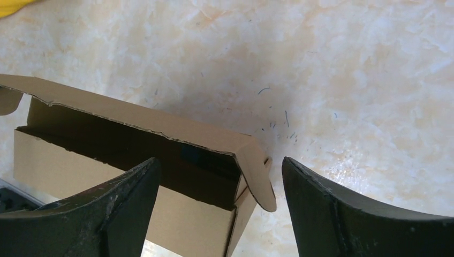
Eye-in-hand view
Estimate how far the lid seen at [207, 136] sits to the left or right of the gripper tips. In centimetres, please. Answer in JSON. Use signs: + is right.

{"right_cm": -1.0}

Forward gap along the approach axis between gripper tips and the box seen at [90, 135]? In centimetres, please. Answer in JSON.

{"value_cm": 9.8}

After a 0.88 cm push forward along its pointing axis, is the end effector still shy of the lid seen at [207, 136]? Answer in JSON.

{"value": true}

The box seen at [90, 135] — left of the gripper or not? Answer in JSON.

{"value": true}

